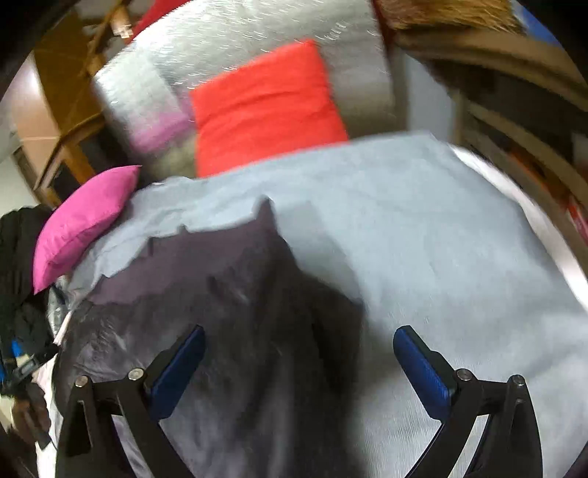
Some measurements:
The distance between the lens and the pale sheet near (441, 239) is 198 mm.
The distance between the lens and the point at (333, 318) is 169 mm.
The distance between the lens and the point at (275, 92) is 423 mm.
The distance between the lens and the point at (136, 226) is 375 mm.
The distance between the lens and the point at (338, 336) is 165 mm.
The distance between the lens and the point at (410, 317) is 162 mm.
